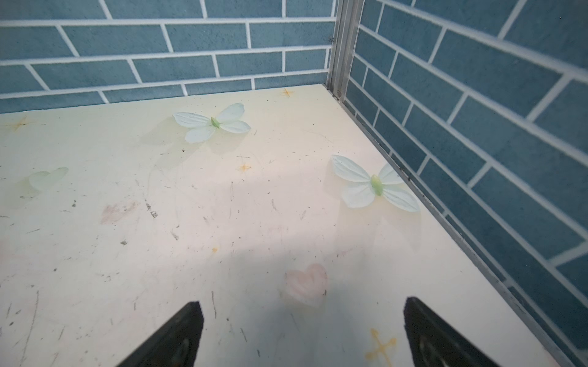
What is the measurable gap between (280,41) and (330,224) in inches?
12.44

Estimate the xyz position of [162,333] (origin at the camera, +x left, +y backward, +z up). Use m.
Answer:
(0.048, -0.073, -0.047)

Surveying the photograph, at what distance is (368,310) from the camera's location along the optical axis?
16.6 centimetres

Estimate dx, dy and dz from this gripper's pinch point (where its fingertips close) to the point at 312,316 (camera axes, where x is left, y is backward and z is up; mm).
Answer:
(-11, -66, -41)

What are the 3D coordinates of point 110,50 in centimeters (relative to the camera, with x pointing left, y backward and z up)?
(28.0, -31.0, 19.7)

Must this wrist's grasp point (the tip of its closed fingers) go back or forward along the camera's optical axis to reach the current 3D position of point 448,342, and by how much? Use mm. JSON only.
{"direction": "back", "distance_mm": 29}

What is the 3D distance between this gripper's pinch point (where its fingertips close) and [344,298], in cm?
9.1

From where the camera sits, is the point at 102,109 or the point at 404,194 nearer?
the point at 404,194

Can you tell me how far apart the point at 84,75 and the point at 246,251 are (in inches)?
15.06

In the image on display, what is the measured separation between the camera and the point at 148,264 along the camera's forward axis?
17.6 cm

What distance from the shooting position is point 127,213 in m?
0.206

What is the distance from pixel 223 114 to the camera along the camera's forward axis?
1.092 feet

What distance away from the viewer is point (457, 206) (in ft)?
0.904

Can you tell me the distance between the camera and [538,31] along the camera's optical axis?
17.8cm

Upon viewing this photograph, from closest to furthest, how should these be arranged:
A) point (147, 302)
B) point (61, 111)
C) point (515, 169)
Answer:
point (147, 302), point (515, 169), point (61, 111)

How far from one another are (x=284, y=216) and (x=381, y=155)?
0.557ft

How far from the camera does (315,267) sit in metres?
0.186

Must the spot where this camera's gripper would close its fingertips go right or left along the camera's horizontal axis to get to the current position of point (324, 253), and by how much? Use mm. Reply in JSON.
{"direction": "right", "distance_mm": 26}

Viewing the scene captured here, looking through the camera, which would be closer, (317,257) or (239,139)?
(317,257)

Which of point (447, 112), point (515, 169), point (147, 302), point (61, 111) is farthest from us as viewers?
point (61, 111)

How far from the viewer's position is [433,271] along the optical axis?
192 millimetres

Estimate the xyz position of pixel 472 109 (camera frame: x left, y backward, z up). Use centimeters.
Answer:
(-20.3, -23.9, 8.8)

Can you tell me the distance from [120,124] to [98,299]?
24.0cm

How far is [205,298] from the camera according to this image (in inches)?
6.42

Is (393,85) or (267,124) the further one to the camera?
(393,85)

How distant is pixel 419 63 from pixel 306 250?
29.1 centimetres

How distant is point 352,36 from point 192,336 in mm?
462
